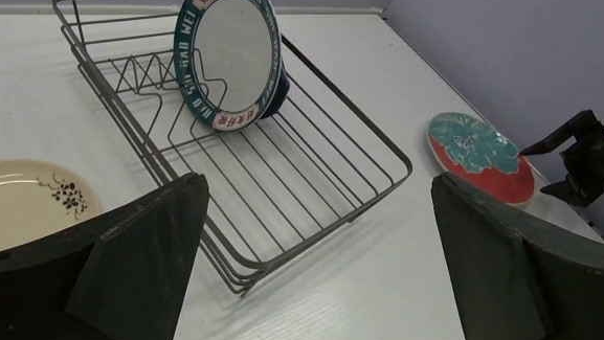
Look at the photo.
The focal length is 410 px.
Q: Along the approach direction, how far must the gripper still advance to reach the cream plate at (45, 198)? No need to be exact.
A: The forward distance from the fingertips along the approach axis to the cream plate at (45, 198) is 5 in.
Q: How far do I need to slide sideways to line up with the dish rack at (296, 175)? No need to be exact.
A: Laterally, the dish rack at (296, 175) lies away from the gripper tips by 2 in left.
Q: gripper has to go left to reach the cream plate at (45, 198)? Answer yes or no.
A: yes
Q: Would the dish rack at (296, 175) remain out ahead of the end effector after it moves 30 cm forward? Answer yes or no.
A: no
